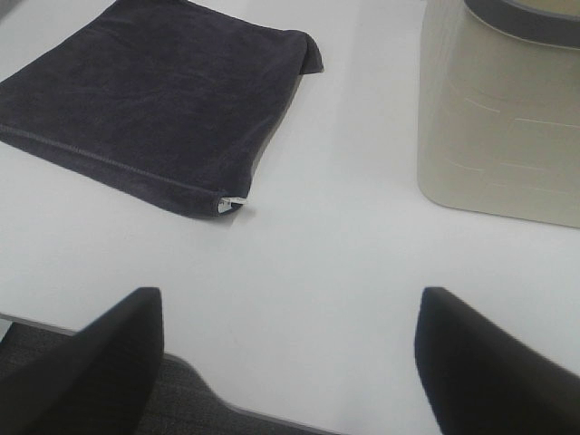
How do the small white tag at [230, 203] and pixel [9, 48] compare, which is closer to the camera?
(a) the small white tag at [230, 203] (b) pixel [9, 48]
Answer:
a
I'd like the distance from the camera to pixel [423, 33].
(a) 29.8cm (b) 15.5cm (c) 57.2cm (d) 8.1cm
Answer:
c
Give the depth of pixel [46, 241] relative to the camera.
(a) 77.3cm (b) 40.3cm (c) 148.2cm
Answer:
b
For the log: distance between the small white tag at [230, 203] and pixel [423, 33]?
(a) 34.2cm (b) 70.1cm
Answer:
a
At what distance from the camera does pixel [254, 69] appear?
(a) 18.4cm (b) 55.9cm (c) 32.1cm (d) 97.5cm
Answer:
b
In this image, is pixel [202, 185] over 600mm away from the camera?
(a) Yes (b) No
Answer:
b
